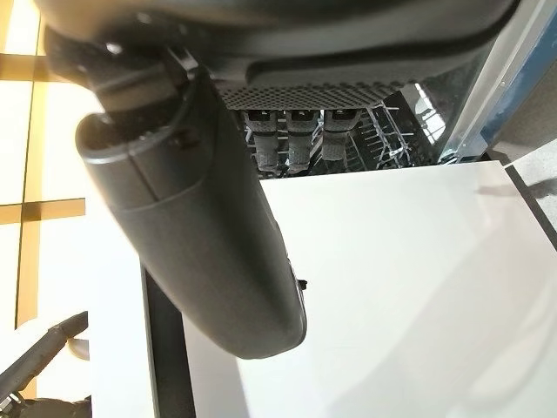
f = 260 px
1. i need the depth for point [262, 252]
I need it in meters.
approximately 0.067 m
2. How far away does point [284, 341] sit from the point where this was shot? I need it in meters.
approximately 0.089 m
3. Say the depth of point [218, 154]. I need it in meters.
approximately 0.052 m
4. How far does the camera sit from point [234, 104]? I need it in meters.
approximately 0.085 m
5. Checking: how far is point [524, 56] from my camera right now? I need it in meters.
approximately 0.319 m
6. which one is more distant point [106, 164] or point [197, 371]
point [197, 371]
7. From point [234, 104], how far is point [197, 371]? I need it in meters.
approximately 0.235 m
